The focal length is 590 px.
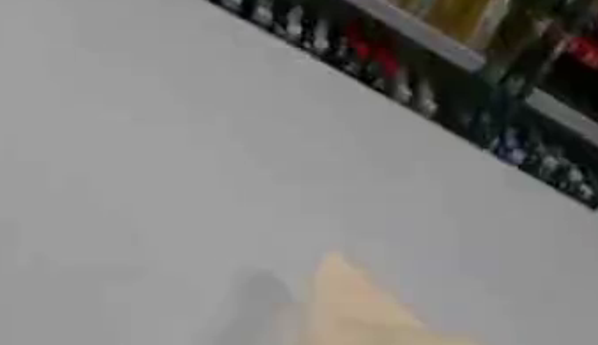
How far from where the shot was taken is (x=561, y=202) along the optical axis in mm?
598

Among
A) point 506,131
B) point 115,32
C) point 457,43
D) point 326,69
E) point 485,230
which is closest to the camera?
point 115,32

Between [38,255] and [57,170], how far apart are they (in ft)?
0.185

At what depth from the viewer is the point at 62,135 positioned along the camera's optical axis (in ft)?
0.965

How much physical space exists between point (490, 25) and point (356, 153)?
0.965 meters

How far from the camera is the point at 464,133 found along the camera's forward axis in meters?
1.312

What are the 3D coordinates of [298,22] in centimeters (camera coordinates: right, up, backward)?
(-0.1, 33.0, -134.7)

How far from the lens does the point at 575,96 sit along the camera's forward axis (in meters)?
1.381

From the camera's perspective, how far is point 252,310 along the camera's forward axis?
0.261 metres

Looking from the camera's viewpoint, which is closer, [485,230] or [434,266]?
[434,266]

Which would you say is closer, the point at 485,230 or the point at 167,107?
the point at 167,107

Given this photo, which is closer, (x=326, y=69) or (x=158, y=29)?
(x=158, y=29)

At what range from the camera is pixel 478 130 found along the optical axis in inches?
51.01

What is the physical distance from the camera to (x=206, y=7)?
0.523 m

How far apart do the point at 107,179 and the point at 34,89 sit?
7.2cm

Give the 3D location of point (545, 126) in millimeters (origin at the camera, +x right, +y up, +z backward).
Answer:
(657, 119, -1567)

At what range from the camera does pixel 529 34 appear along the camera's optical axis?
47.81 inches

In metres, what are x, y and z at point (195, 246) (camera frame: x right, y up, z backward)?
(-0.049, -0.036, -0.276)

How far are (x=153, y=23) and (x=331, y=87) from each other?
0.161m

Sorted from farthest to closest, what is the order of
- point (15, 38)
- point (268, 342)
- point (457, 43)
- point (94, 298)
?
point (457, 43) → point (15, 38) → point (268, 342) → point (94, 298)

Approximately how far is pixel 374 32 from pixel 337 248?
1183 mm

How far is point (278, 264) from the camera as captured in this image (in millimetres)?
296

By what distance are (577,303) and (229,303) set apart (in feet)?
1.000
